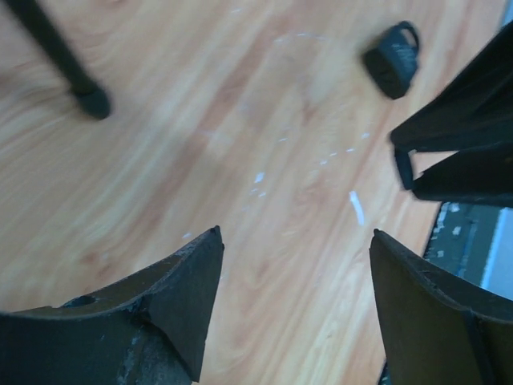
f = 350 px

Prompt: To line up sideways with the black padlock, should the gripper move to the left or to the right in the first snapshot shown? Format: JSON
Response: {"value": "right"}

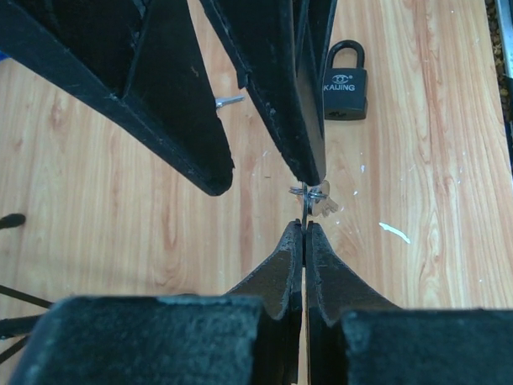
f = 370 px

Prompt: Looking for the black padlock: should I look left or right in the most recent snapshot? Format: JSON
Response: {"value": "right"}

